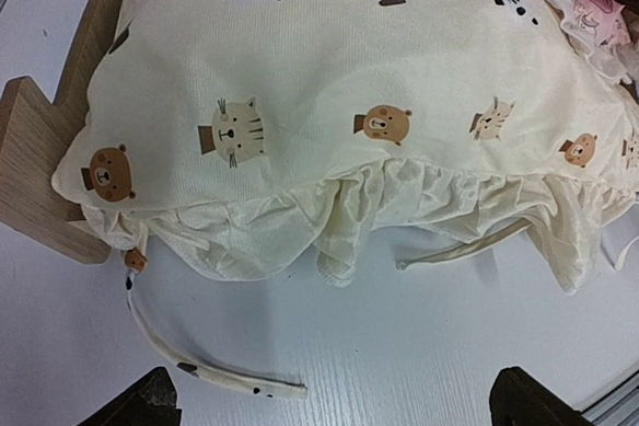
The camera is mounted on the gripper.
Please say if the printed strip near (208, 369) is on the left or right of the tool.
Left

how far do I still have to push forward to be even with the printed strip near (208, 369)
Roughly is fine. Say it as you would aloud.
Four inches

